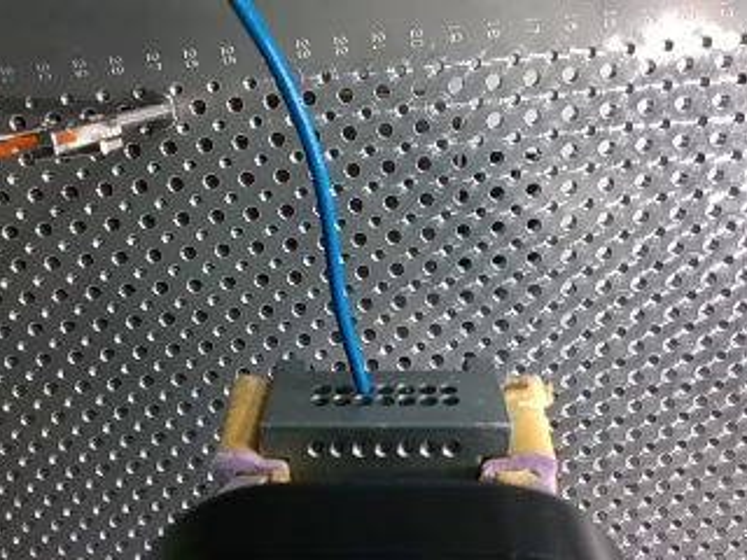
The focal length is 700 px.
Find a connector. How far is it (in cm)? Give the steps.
Location: (388, 435)
Opposite edges: (255, 420), (510, 420)
Apparent size = 510 - 255 = 255 px
Actual size ≈ 4.1 cm
Depth = focal length * actual size / apparent size = 700 * 4.1 / 255 = 11.3 cm
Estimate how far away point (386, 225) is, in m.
0.40
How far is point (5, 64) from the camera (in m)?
0.38
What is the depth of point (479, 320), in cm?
42.0
